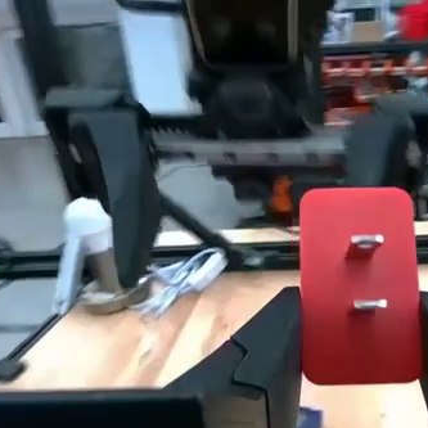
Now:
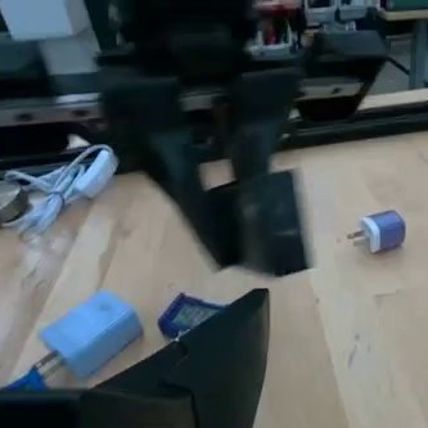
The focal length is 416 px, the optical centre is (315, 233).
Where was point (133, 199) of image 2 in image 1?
[231, 297]
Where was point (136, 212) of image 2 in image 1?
[234, 309]
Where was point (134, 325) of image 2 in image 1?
hidden
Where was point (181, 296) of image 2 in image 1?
hidden
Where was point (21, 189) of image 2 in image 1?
[147, 278]
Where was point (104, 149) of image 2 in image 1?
[217, 252]
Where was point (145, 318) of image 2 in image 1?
hidden
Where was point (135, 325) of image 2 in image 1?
hidden
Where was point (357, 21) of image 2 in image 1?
out of view
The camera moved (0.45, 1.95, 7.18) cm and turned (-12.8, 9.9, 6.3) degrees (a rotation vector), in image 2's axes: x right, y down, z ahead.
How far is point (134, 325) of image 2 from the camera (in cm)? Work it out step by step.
In image 1: hidden, so can't triangulate
Estimated depth ≈ 31.6 cm
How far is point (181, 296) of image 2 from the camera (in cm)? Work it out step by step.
In image 1: hidden, so can't triangulate
Estimated depth ≈ 33.7 cm
